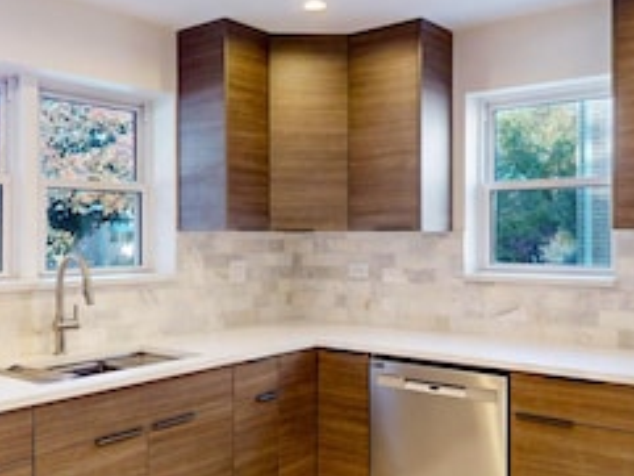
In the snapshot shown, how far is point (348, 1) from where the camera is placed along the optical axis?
328 cm

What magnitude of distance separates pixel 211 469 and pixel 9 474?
3.05 feet

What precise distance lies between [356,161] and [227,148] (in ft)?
2.20

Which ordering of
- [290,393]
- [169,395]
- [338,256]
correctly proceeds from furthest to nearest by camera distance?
1. [338,256]
2. [290,393]
3. [169,395]

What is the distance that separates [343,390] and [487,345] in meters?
0.67

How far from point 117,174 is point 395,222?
1.40 meters

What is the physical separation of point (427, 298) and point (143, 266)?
1.46 meters

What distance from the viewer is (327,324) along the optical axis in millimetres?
4060

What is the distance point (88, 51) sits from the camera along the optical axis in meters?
3.16

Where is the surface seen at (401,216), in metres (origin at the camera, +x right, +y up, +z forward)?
(0.39, 0.10, 3.57)

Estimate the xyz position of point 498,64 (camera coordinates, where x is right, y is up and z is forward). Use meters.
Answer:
(0.86, 0.85, 3.66)

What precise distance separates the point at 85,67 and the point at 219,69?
65cm

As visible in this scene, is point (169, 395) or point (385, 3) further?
point (385, 3)

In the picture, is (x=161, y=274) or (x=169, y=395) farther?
(x=161, y=274)

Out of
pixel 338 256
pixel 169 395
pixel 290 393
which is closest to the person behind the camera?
pixel 169 395

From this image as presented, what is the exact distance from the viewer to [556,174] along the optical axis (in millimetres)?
3633

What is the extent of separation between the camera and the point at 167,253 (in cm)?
362

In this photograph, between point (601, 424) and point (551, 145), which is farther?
point (551, 145)

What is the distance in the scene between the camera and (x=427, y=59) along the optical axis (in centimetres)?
358

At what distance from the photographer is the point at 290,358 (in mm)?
3316

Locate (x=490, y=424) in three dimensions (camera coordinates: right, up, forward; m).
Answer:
(0.67, -0.74, 2.95)

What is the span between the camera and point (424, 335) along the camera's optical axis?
364 cm

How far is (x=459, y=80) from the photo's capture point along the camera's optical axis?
379 cm
